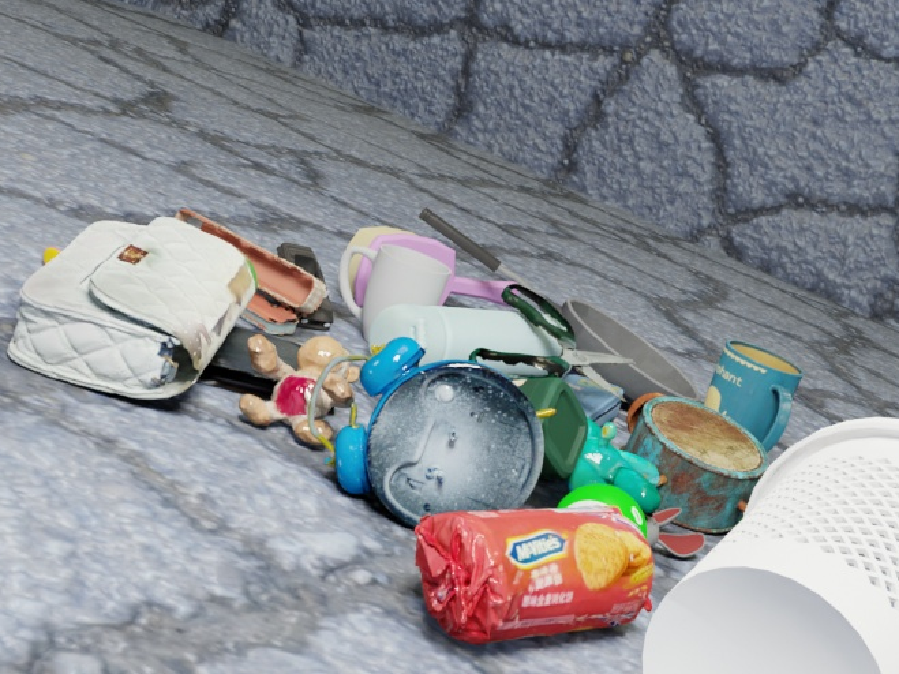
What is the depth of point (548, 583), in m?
0.698
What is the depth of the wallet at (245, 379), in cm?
98.0
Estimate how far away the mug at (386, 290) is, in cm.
119.7
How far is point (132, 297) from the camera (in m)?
0.877
